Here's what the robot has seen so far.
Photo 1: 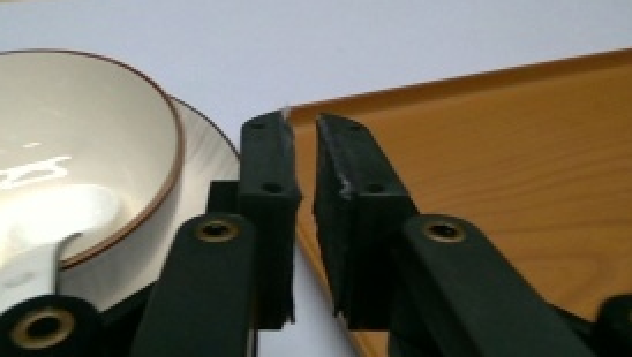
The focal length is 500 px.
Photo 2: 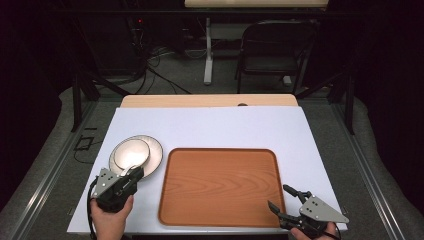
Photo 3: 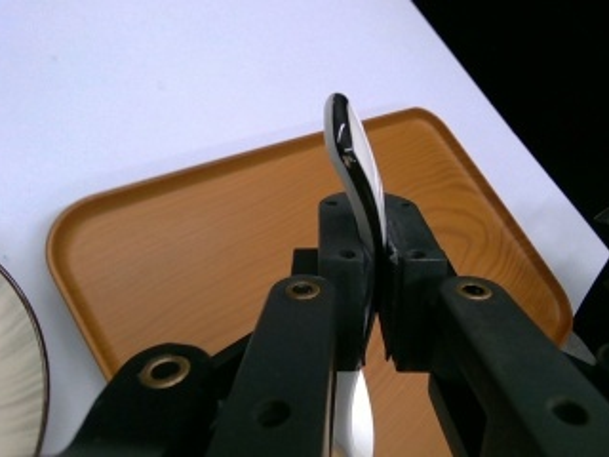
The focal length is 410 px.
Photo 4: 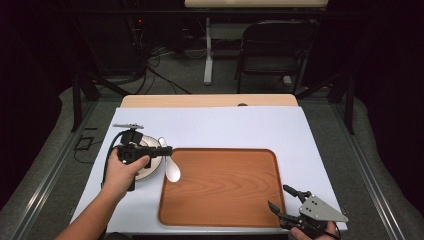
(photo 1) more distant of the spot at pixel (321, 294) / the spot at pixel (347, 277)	the spot at pixel (321, 294)
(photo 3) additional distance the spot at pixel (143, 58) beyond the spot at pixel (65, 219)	9 cm
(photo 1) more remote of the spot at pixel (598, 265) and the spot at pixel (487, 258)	the spot at pixel (598, 265)
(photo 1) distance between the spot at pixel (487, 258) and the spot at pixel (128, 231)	10 cm
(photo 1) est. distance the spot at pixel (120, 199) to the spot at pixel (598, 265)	22 cm
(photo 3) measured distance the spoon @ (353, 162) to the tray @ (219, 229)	19 cm
